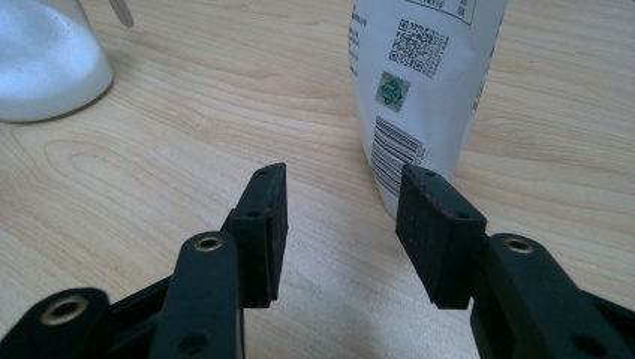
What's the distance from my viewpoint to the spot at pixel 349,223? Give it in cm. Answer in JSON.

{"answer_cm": 15.5}

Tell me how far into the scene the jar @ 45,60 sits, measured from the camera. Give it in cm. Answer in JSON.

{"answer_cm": 19.0}

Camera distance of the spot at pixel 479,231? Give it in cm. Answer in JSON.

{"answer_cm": 7.2}

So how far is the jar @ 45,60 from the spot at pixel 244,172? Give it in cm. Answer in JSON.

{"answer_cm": 13.8}

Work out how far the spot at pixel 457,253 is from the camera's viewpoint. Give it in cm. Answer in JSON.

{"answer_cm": 7.4}

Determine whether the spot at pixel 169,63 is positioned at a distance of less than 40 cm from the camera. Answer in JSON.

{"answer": true}

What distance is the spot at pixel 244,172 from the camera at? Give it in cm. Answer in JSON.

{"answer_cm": 17.5}

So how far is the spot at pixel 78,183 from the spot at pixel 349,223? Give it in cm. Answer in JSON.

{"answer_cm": 14.1}

